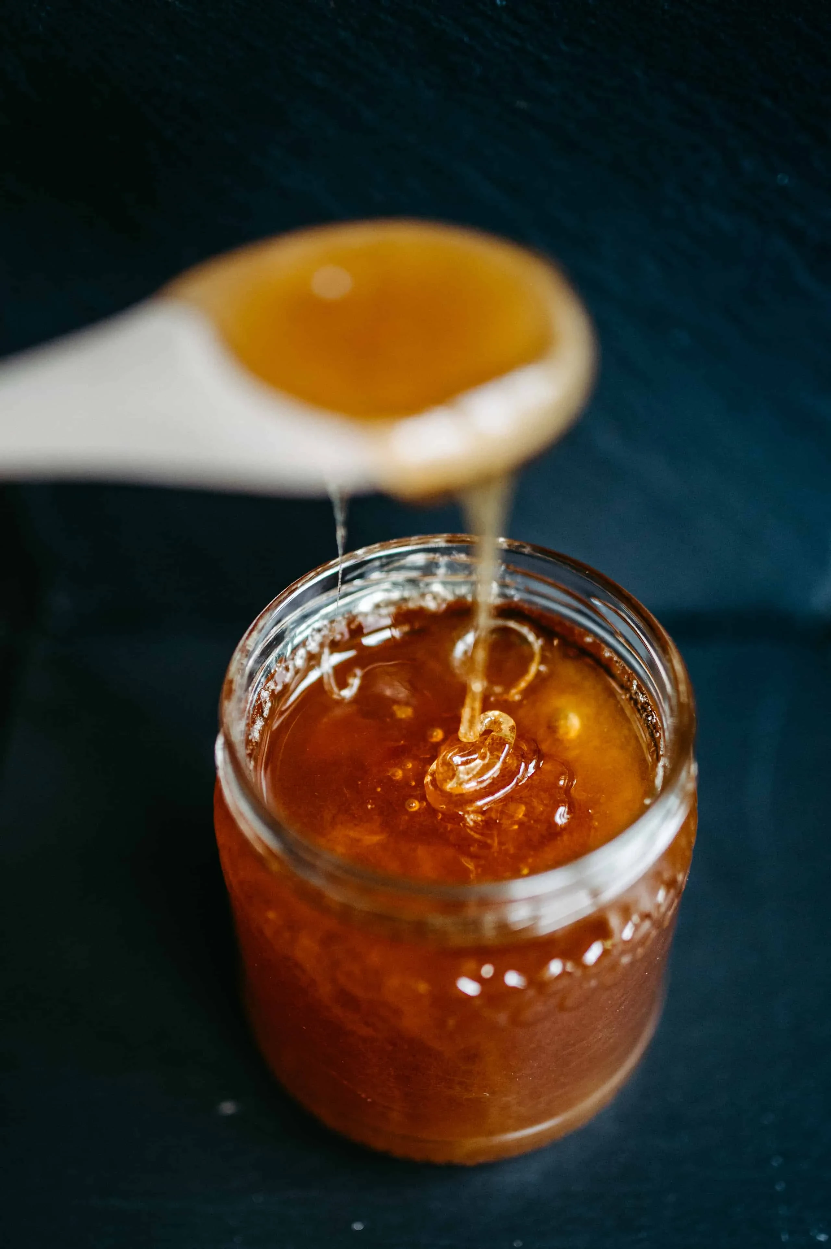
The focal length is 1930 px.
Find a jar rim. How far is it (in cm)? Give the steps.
Location: (471, 897)
Edges: (216, 747), (689, 800)
Span in the image = √((689 - 216)² + (800 - 747)²) = 476 px
Physical span ≈ 6.5 cm
Distance = focal length × physical span / span in the image = 1930 × 6.5 / 476 = 26.4 cm
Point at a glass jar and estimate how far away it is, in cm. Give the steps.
Location: (451, 955)
Edges: (451, 536), (456, 1160)
Span in the image = √((456 - 451)² + (1160 - 536)²) = 624 px
Physical span ≈ 9.0 cm
Distance = focal length × physical span / span in the image = 1930 × 9.0 / 624 = 27.8 cm
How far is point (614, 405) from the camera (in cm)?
33.6
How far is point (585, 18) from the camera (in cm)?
29.4
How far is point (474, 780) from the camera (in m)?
0.286
